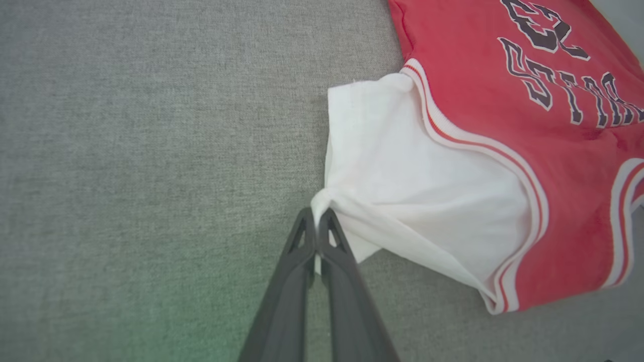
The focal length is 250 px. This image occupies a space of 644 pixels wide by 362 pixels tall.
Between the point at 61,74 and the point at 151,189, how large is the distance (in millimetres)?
78

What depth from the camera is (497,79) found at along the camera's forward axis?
6.36 inches

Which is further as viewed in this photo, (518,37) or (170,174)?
(518,37)

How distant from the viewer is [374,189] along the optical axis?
0.400 feet

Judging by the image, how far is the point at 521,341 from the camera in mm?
126

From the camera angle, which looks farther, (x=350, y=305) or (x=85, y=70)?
(x=85, y=70)

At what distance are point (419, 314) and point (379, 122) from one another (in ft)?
0.320

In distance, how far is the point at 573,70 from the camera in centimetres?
19.4

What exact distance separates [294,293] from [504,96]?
17.7 centimetres

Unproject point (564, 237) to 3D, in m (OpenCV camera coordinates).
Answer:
(0.140, 0.037, 0.135)

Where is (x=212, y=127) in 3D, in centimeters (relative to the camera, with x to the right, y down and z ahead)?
(-5.2, -2.2, 11.9)

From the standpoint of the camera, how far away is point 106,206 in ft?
0.334

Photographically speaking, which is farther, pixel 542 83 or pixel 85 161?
pixel 542 83

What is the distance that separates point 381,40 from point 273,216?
0.130 m

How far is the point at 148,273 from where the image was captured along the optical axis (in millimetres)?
99

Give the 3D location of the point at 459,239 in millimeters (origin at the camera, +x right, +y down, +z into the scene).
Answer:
(69, 33, 123)

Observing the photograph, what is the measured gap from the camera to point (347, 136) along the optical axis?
0.408 feet

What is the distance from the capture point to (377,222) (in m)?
0.112

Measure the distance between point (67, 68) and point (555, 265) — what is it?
280 mm

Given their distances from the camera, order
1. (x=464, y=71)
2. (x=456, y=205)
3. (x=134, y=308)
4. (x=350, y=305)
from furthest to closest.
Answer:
(x=464, y=71), (x=456, y=205), (x=134, y=308), (x=350, y=305)

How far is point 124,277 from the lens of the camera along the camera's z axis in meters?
0.097

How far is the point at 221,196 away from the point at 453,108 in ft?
0.448

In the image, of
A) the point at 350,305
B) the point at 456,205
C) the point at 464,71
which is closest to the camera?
the point at 350,305
